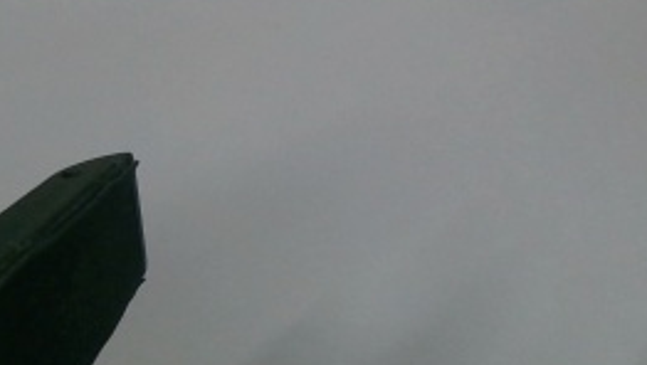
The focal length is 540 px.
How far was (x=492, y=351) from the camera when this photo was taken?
5.35 inches

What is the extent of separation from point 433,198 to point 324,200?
0.114ft

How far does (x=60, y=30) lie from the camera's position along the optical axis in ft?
0.771

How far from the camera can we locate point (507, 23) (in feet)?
0.813

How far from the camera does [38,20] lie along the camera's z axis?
0.241 meters

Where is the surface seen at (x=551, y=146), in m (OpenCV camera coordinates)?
(0.082, -0.013, 0.188)

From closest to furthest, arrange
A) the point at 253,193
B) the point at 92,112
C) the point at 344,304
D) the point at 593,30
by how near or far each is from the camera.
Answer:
the point at 344,304 < the point at 253,193 < the point at 92,112 < the point at 593,30

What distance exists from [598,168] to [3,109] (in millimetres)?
213

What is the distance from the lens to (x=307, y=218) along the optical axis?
0.164 meters

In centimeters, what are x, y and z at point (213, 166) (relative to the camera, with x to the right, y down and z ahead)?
(-3.6, -0.6, 17.9)

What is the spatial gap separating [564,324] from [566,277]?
0.015 meters

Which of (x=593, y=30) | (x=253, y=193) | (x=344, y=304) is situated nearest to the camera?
(x=344, y=304)

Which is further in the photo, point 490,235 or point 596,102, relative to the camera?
point 596,102

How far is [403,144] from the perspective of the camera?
0.188 metres

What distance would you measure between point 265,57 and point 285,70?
1.3 centimetres

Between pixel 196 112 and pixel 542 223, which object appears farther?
pixel 196 112

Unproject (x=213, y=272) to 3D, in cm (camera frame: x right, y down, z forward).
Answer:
(-3.0, 2.4, 15.1)

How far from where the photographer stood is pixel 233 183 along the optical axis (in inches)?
6.86

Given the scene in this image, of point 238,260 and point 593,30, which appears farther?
point 593,30

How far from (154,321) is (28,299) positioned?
3.06 inches

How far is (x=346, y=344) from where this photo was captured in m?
0.137

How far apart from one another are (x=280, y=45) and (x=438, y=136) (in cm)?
8.4

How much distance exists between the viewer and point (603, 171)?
180 mm
